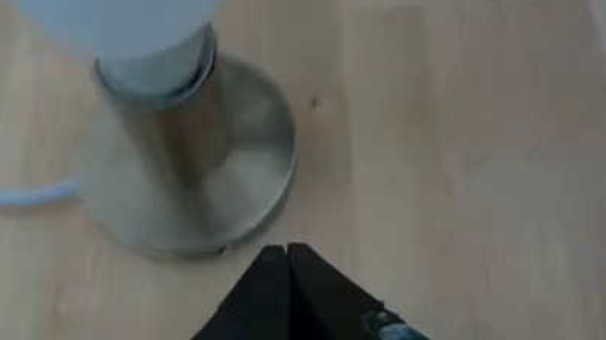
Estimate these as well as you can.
Operator: I want to know how far the spot at pixel (x=303, y=117) is from the camera. Use a full sentence.
Robot: The camera sees the spot at pixel (x=303, y=117) at a depth of 245 millimetres.
Operator: I want to know how far the spot at pixel (x=605, y=76) is from the camera. Use a full sentence.
Robot: The camera sees the spot at pixel (x=605, y=76) at a depth of 264 millimetres.
Operator: I want to know how far the spot at pixel (x=564, y=111) is from the camera. Use a full sentence.
Robot: The camera sees the spot at pixel (x=564, y=111) at a depth of 254 millimetres.
Operator: I want to know how far the spot at pixel (x=70, y=334) is from the camera. Use a full sentence.
Robot: The camera sees the spot at pixel (x=70, y=334) at a depth of 193 millimetres.
Operator: I want to know how far the spot at pixel (x=444, y=257) is from the camera. Use a full sentence.
Robot: The camera sees the spot at pixel (x=444, y=257) at a depth of 218 millimetres.
